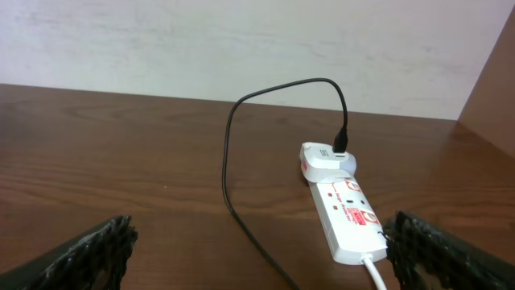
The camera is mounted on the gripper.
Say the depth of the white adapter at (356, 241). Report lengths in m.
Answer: About 0.268 meters
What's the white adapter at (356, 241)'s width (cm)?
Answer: About 6.0 centimeters
